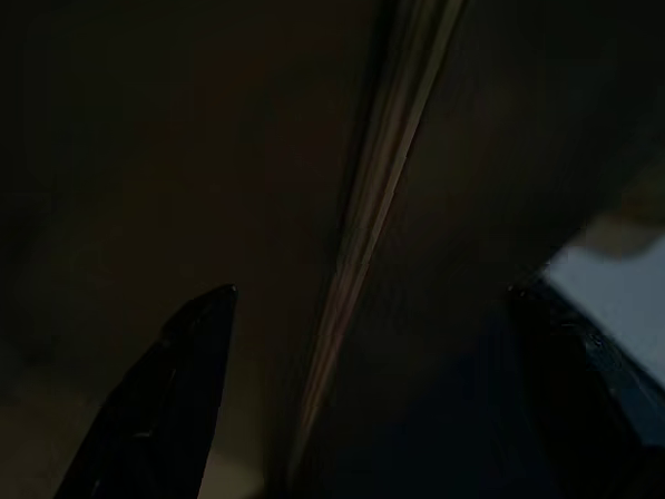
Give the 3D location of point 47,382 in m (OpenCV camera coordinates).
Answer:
(-0.555, 0.259, 0.869)

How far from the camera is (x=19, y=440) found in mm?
853

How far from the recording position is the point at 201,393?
8.8 cm

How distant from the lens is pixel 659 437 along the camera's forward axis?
2.43 inches

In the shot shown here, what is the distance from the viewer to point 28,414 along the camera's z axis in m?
0.874

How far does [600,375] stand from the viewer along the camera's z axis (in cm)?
7.2

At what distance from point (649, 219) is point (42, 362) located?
1156 mm

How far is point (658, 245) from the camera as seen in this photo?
2.729ft

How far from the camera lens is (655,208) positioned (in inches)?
31.99

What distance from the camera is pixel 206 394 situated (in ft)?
0.299

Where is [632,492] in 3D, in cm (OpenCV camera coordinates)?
(4.4, 3.6, 6.5)

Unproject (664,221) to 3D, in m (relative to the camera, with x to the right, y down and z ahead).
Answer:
(0.618, -0.053, 0.817)

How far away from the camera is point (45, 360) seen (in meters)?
0.807
